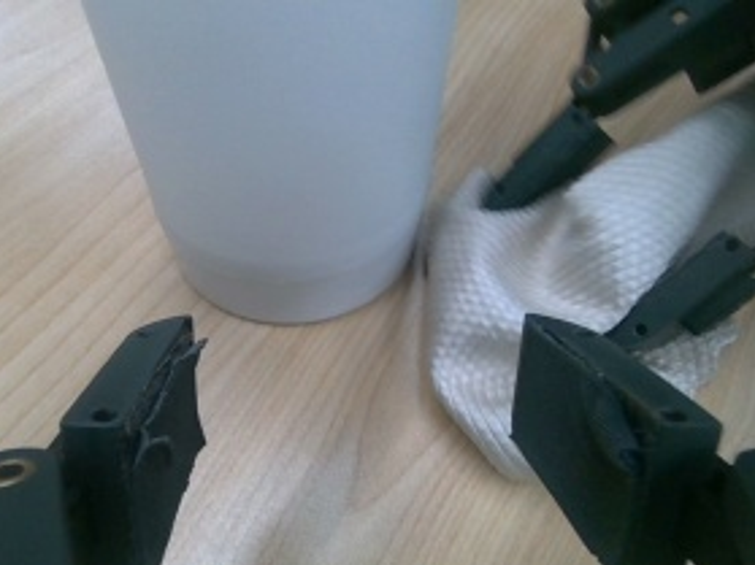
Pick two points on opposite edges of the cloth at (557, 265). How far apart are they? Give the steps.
Actual size ≈ 11.0 cm
Opposite edges: (435, 392), (717, 101)
Size in the image = √((717 - 435)² + (392 - 101)²) = 405 px
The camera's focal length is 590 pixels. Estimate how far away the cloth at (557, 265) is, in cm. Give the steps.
Distance from the camera = focal length · actual size / size in the image = 590 · 11.0 / 405 = 16.0 cm
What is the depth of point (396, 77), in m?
0.119
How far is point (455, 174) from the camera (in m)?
0.210
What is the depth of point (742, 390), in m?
0.162
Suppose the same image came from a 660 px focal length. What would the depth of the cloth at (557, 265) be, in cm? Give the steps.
Distance from the camera = focal length · actual size / size in the image = 660 · 11.0 / 405 = 17.9 cm
